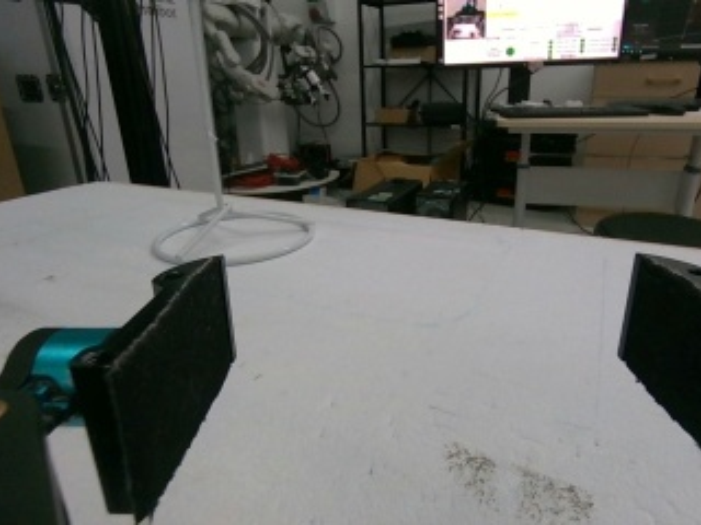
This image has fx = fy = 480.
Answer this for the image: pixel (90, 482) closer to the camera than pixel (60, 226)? yes
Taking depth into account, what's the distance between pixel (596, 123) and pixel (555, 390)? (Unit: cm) 129.1 cm
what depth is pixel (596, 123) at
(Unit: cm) 127.1 cm
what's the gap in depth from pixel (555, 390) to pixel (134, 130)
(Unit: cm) 103.3 cm
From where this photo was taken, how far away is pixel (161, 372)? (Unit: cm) 7.1 cm
